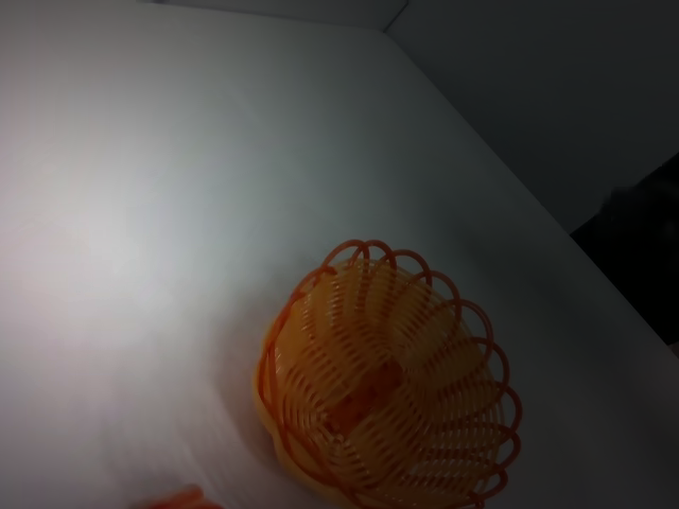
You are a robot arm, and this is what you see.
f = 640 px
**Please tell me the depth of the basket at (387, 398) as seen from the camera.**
339 mm.

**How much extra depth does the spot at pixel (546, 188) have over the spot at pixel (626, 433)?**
248 mm.

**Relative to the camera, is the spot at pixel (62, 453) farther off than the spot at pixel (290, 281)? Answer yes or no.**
No.

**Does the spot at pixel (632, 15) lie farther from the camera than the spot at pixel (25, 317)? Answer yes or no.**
Yes.

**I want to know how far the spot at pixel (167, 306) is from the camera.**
300 mm.

